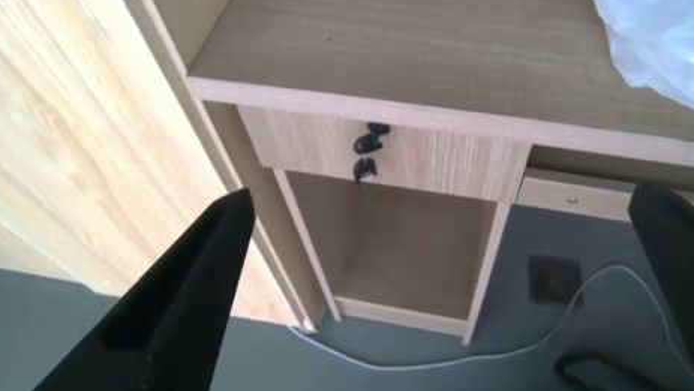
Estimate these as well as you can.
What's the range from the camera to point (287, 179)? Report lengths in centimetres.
65.7

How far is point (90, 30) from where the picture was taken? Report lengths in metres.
0.448

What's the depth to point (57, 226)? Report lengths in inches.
33.3

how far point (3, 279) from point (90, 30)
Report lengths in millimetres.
1041

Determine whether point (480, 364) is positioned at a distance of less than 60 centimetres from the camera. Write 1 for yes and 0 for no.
0

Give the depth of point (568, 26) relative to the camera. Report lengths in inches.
18.8

